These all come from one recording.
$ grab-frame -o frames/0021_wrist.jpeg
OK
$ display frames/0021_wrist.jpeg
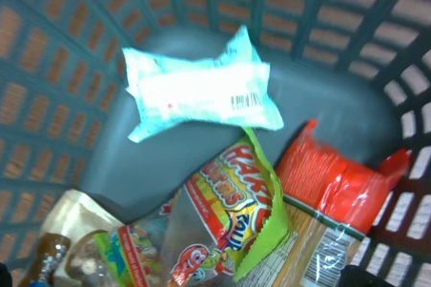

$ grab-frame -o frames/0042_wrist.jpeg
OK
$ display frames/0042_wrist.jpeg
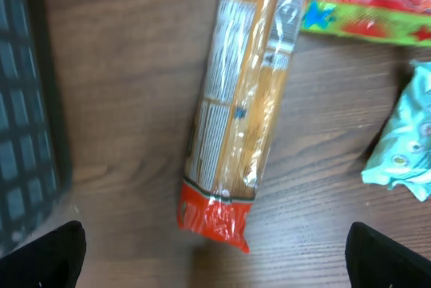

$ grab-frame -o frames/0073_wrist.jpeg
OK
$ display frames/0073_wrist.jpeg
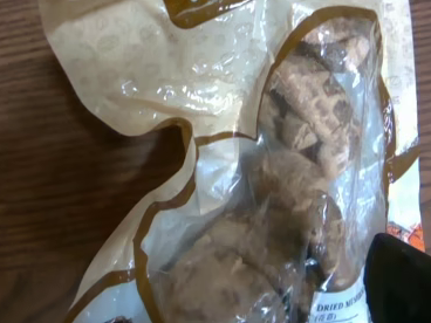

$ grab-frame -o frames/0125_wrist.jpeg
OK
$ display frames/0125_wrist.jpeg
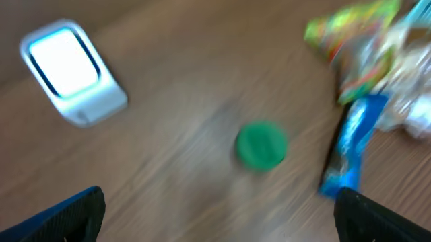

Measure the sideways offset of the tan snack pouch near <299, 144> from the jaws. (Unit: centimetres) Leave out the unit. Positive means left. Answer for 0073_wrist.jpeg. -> -5.2
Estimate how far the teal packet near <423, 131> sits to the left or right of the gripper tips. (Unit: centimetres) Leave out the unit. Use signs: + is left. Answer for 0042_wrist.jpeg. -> -18.7
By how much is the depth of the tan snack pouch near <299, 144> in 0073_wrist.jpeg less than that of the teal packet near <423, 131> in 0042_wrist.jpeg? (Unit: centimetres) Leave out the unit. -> 8.8
